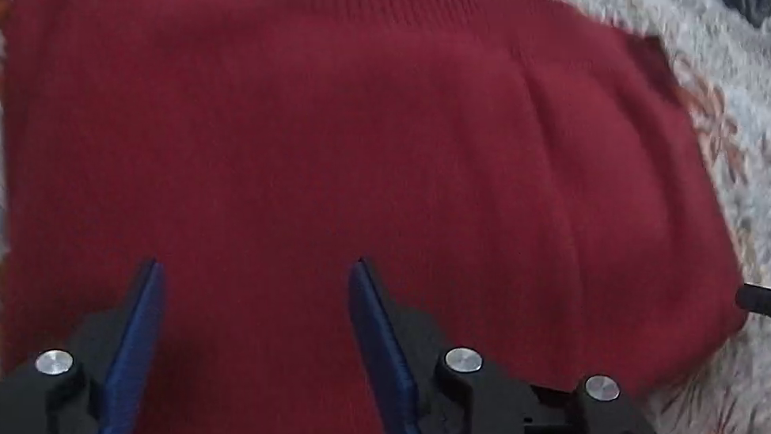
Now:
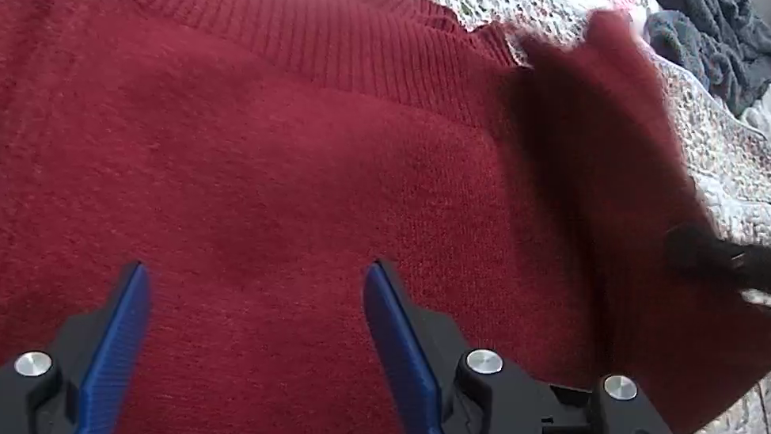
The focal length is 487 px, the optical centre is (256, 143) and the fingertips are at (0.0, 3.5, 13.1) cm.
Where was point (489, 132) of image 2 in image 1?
[502, 47]
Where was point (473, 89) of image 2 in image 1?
[482, 11]
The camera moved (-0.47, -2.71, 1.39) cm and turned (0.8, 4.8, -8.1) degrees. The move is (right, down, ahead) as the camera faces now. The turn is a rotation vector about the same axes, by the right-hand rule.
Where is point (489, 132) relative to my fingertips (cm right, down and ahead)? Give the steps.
Same point in image 1: (502, 47)
Lens distortion: too large to triangulate
Depth by eye ≈ 25.3 cm
Right of the camera ≈ 13.2 cm
Down from the camera ≈ -0.6 cm
From the fingertips = (right, down, depth) - fingertips = (13.2, -0.6, 25.3) - (0.0, 3.5, 13.1) = (13.2, -4.1, 12.2) cm
Between the fingers? no
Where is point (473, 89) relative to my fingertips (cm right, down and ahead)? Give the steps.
Same point in image 1: (482, 11)
Lens distortion: too large to triangulate
Depth by eye ≈ 26.8 cm
Right of the camera ≈ 12.9 cm
Down from the camera ≈ -3.2 cm
From the fingertips = (right, down, depth) - fingertips = (12.9, -3.2, 26.8) - (0.0, 3.5, 13.1) = (12.9, -6.7, 13.7) cm
Between the fingers? no
